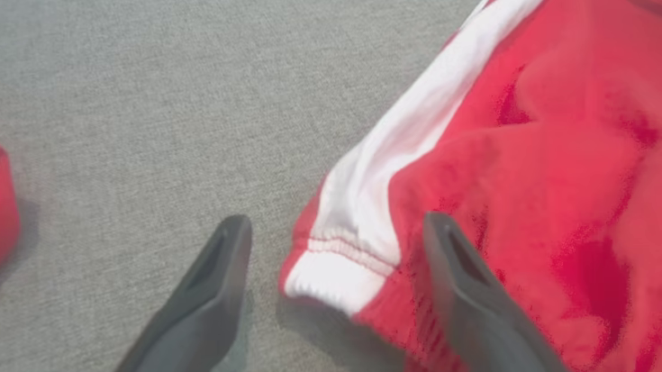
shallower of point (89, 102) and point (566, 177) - point (566, 177)
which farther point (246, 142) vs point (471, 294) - point (246, 142)
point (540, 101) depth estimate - 16.6 cm
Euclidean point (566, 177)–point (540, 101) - 3.9 cm
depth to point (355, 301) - 11.5 cm
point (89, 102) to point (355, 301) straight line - 12.4 cm
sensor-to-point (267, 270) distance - 13.5 cm
